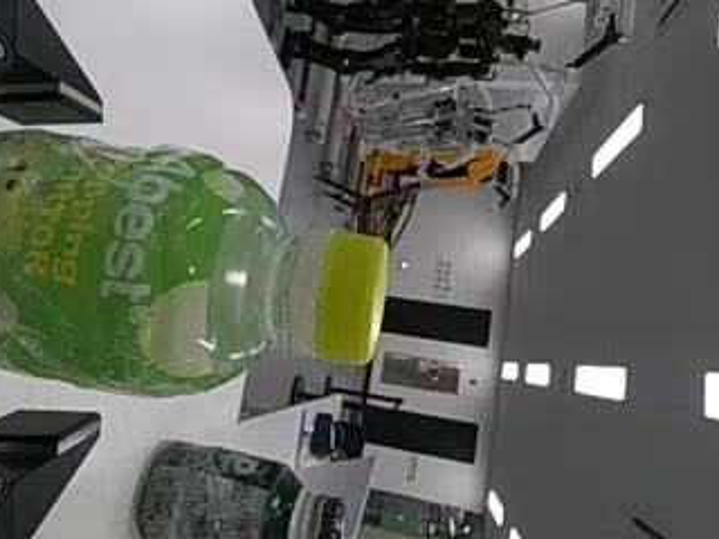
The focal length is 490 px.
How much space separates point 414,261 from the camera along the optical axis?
809.6 cm

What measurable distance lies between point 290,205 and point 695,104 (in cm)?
312.2

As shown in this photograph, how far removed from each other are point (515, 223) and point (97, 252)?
26.649 ft

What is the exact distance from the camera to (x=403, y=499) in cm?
790.7

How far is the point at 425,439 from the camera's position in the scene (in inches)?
310.45

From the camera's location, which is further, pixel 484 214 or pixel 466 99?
pixel 484 214

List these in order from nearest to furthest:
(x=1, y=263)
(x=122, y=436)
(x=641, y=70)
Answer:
(x=1, y=263) → (x=122, y=436) → (x=641, y=70)

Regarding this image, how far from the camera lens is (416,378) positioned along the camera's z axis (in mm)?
7950

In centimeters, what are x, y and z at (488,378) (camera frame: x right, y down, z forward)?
(200.3, 170.8, 778.1)

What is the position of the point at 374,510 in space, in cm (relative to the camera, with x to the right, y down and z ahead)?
(22.7, 395.3, 796.5)

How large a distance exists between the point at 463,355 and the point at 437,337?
49.7 cm

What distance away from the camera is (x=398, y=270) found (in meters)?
8.12

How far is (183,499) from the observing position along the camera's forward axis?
300mm

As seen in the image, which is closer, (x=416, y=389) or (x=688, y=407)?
(x=688, y=407)

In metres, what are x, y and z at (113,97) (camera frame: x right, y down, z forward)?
(-0.123, -0.086, 0.233)

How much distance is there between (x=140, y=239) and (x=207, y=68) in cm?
27.7

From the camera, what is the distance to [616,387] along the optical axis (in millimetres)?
4305

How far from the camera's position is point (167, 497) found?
0.30 m

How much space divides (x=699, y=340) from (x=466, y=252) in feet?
15.48

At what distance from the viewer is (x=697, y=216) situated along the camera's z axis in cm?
355.2

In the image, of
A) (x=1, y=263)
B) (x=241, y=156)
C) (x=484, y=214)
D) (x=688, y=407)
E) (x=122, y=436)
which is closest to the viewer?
(x=1, y=263)

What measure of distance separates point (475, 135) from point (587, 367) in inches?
106.60

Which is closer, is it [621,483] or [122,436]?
[122,436]
